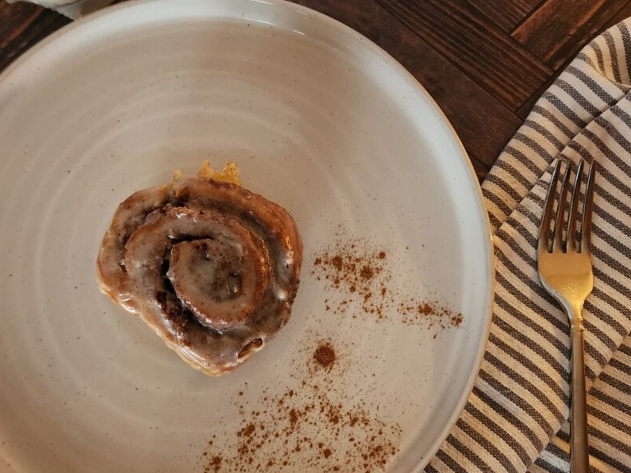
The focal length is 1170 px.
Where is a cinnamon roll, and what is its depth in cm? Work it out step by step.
Position in the image: (202, 268)
Edges: (113, 220), (289, 313)
Size in the image = √((289 − 113)² + (313 − 220)²) = 199 px
Physical size ≈ 8.8 cm
Distance = focal length × physical size ÷ size in the image = 1170 × 8.8 ÷ 199 = 51.7 cm
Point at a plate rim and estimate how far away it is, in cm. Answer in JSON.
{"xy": [484, 228], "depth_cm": 53.1}
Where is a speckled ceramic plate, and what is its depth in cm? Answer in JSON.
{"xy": [112, 370], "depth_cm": 54.6}
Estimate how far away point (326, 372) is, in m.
0.542
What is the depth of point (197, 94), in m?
0.568
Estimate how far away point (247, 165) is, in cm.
56.1
